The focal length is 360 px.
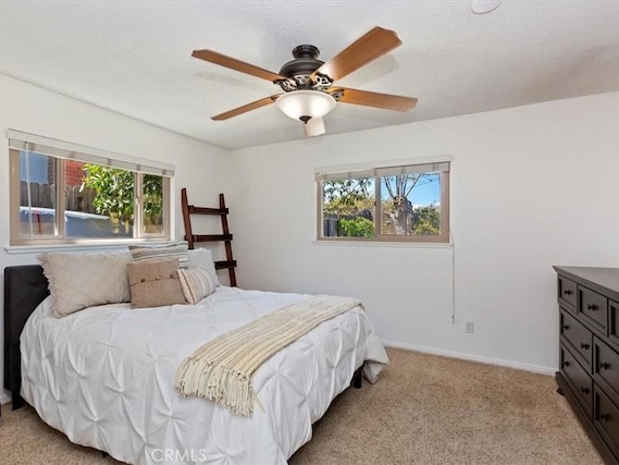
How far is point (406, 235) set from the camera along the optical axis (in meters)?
3.74

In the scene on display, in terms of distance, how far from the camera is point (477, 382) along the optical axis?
2.88m

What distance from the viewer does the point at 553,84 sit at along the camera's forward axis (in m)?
2.68

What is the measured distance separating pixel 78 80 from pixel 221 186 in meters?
2.18

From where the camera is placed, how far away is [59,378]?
2.03 metres

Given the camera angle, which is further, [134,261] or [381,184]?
[381,184]

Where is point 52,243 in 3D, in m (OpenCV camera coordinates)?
(-2.09, 0.09, 2.84)

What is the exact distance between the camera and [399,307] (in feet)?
12.1

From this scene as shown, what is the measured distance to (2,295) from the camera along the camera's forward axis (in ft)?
7.96

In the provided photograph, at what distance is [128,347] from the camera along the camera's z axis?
71.2 inches

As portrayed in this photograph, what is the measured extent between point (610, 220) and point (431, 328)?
1705 millimetres

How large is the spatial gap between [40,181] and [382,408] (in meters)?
3.13

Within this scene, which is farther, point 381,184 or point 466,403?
point 381,184

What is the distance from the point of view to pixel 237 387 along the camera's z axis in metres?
1.47

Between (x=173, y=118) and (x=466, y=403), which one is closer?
(x=466, y=403)

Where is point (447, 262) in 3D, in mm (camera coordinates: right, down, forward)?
(1324, 293, 3463)

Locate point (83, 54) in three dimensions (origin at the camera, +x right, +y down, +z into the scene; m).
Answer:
(-1.41, -1.10, 2.17)

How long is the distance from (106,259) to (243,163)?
92.3 inches

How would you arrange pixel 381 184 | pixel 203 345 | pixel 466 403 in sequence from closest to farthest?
pixel 203 345 → pixel 466 403 → pixel 381 184

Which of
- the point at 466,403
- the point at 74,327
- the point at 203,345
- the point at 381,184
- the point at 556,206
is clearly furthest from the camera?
the point at 381,184

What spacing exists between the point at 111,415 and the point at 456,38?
275cm

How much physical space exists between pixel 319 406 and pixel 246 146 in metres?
3.38

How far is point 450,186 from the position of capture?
346 cm
